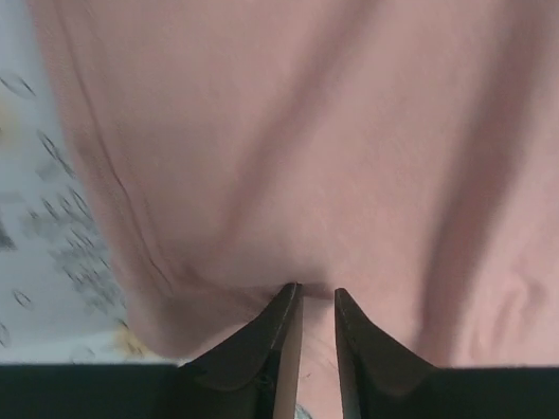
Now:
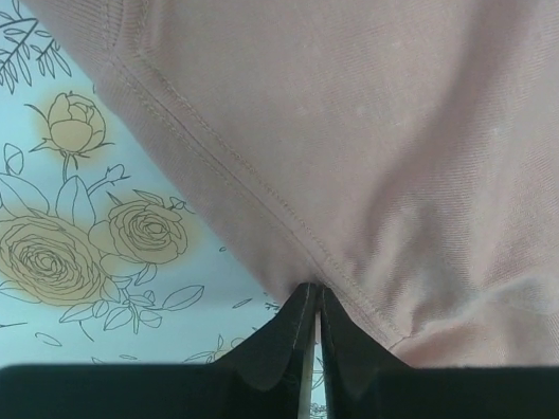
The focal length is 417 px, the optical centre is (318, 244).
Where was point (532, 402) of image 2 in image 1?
on the gripper
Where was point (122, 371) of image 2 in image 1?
on the gripper
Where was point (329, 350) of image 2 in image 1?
on the gripper
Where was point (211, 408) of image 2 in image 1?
on the gripper
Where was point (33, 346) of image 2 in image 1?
out of view
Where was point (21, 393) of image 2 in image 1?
on the gripper
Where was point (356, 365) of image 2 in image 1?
on the gripper
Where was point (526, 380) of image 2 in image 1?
on the gripper
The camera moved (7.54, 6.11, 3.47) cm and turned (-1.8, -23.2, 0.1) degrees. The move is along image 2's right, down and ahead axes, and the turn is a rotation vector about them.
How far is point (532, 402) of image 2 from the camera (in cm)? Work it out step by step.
Match in image 1: it moves with the camera, so can't triangulate
Depth by eye ≈ 3.1 cm
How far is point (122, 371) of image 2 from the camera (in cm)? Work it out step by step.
Match in image 1: it moves with the camera, so can't triangulate
Depth by eye ≈ 3.3 cm
